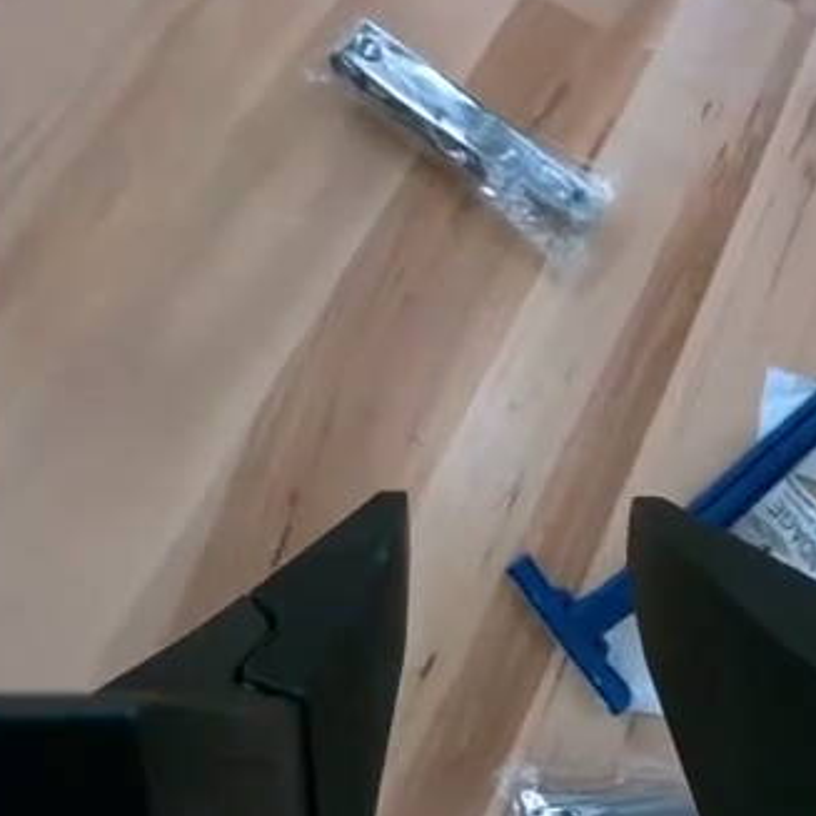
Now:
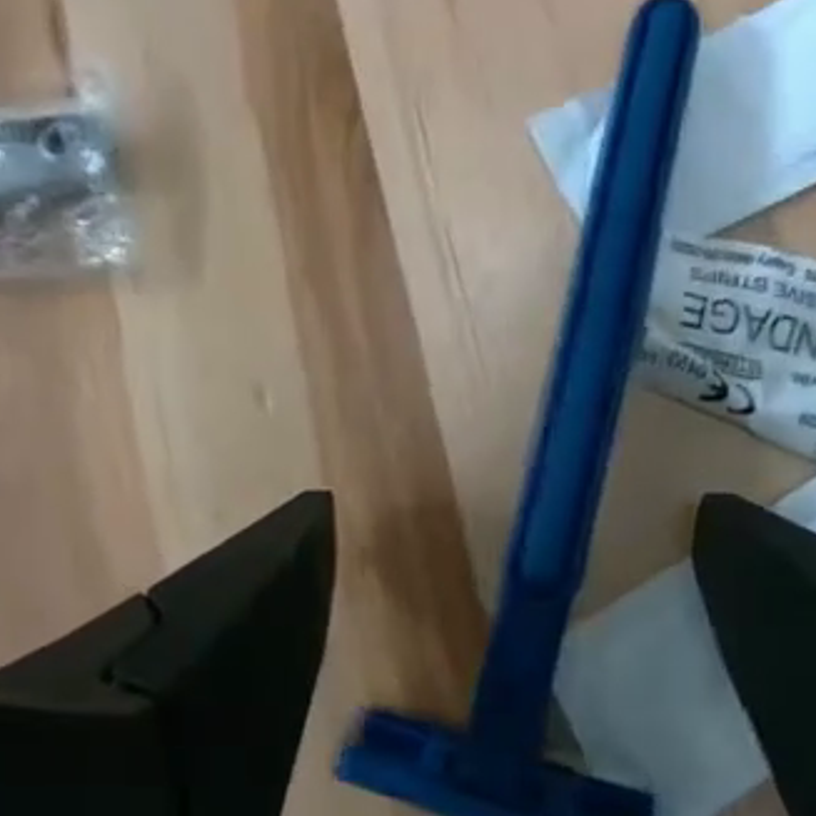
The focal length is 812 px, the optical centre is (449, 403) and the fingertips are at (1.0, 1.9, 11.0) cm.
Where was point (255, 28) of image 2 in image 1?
[685, 222]
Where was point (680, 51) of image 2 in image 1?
out of view
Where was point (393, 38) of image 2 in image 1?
[738, 281]
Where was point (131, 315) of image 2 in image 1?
[540, 287]
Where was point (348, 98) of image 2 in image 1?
[700, 288]
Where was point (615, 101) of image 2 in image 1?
[813, 397]
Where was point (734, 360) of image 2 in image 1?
[780, 543]
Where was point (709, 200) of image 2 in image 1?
out of view
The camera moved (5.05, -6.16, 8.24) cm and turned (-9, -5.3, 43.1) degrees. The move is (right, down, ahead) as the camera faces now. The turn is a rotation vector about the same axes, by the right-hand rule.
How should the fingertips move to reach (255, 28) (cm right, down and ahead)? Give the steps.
In image 1: (685, 222)
Lens distortion: small
Without the rotation = (685, 222) rotated by (9, 5.3, -43.1) degrees = (525, -66)
Parallax in x = 525 - 255 = 270 px
Pixels from centre = 525 - 449 = 76 px
Depth = (focal length * move right - pixels from centre * move ahead) / parallax = (812 * 5.05 - 76 * 8.24) / 270 = (4100.6 - 626.24) / 270 = 3474.36 / 270 = 12.9 cm
Right of the camera = (x - centre x) * depth / focal length = (255 - 449) * 12.9 / 812 = -3.1 cm
Down from the camera = (y - centre y) * depth / focal length = (28 - 403) * 12.9 / 812 = -6.0 cm
Offset = (right, down, depth) - fingertips = (-3.1, -6.0, 12.9) - (1.0, 1.9, 11.0) = (-4.1, -7.9, 1.9) cm
Between the fingers? no
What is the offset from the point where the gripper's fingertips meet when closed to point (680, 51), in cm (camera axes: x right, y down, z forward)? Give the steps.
In image 1: out of view, so can't triangulate
Depth by eye ≈ 11.0 cm
Right of the camera = (x - centre x) * depth / focal length = (680 - 449) * 11.0 / 812 = 3.1 cm
Down from the camera = (y - centre y) * depth / focal length = (51 - 403) * 11.0 / 812 = -4.8 cm
Offset = (right, down, depth) - fingertips = (3.1, -4.8, 11.0) - (1.0, 1.9, 11.0) = (2.1, -6.7, 0.0) cm
Between the fingers? no
